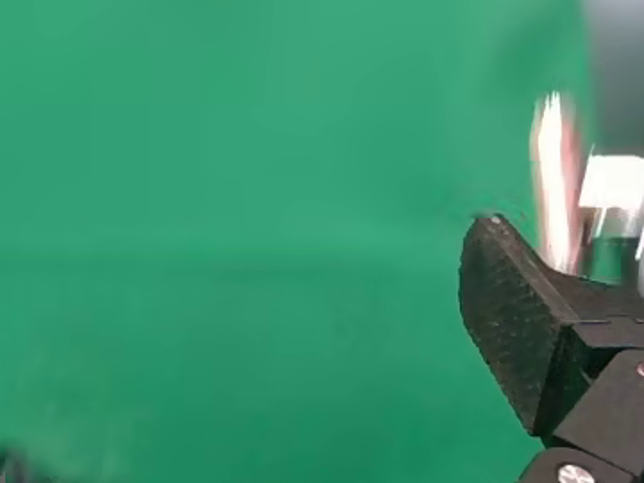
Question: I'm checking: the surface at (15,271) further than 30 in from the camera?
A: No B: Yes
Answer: A

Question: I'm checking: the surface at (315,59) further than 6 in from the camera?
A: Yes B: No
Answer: A

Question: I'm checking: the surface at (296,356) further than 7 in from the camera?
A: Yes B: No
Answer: A

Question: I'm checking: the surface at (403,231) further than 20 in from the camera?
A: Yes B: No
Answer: B

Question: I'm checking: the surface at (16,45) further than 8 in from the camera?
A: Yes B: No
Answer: A

